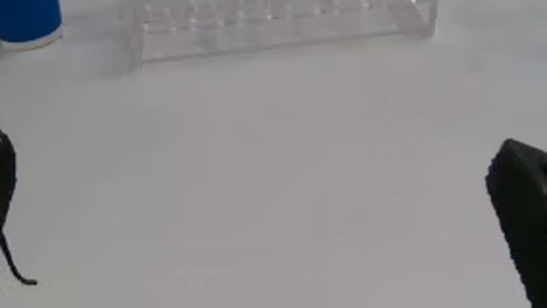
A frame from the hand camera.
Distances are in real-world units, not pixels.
Going straight from point (307, 120) to point (104, 255) covers 0.163 m.
Point (476, 85) appears at a camera distance of 0.443 m.
When point (524, 114) and point (104, 255) are compared by distance to the camera, the closer is point (104, 255).
The straight-line distance between point (243, 208) and point (524, 114) is 0.192 m.
